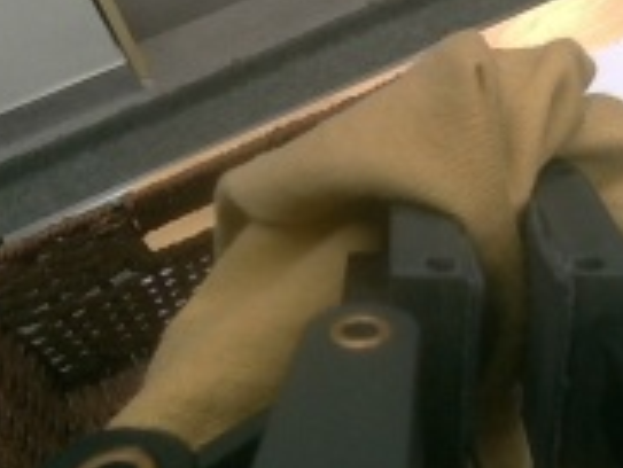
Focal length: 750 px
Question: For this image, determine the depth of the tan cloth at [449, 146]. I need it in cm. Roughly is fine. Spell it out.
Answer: Nine centimetres.

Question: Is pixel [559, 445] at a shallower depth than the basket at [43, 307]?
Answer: Yes.

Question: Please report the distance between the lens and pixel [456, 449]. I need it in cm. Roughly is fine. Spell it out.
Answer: Eight centimetres.

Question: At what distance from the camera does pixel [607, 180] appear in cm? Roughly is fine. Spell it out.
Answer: Eleven centimetres.

